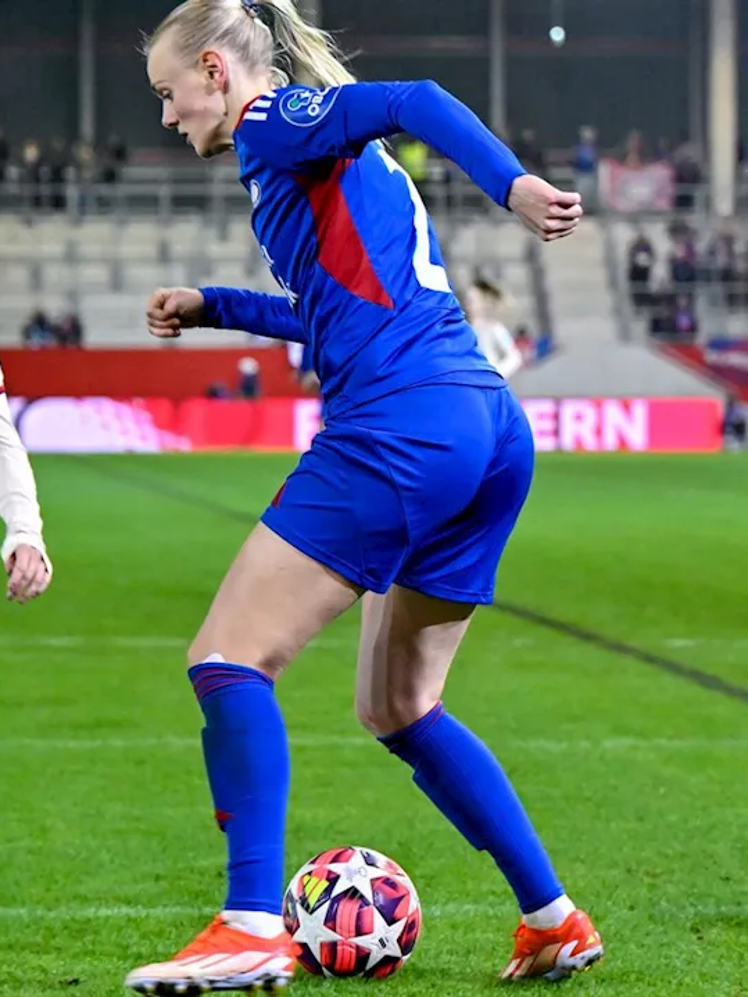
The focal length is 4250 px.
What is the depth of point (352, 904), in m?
9.266
